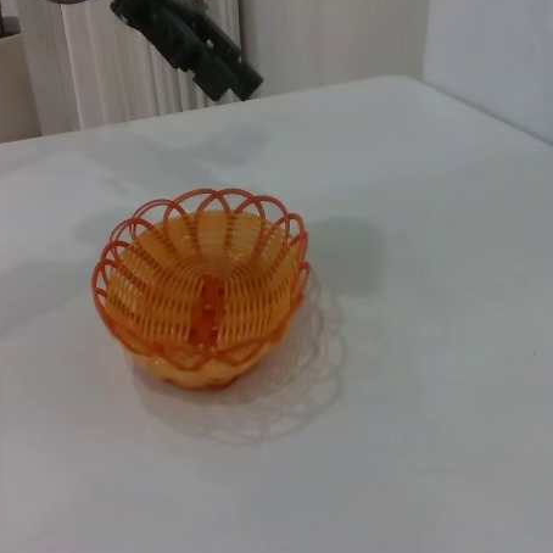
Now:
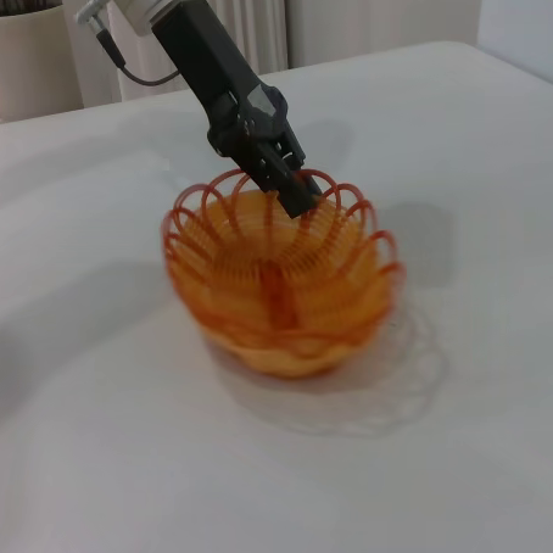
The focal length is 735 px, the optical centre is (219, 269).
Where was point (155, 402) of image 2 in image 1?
[110, 421]
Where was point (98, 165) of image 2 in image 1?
[55, 191]
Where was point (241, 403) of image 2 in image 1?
[194, 420]
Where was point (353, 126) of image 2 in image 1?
[303, 155]
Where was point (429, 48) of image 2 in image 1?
[375, 81]
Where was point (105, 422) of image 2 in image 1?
[60, 440]
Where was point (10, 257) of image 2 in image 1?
out of view
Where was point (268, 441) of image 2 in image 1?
[219, 456]
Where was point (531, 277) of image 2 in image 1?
[467, 297]
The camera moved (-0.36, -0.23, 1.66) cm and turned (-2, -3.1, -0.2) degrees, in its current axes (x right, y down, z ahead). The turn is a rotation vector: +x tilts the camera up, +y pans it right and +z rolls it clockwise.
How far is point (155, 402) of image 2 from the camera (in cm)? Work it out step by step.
In image 1: (110, 421)
Lens distortion: small
Corrected for the turn = (110, 421) rotated by (2, 3.1, 0.2) degrees = (150, 393)
Parallax in y = 393 − 402 = -9 px, too small to triangulate
Depth by eye ≈ 36.7 cm
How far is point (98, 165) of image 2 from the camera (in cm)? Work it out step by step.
In image 1: (55, 191)
Lens distortion: small
Corrected for the turn = (55, 191) rotated by (2, 3.1, 0.2) degrees = (96, 165)
Parallax in x = 96 − 98 = -2 px, too small to triangulate
Depth by eye ≈ 62.2 cm
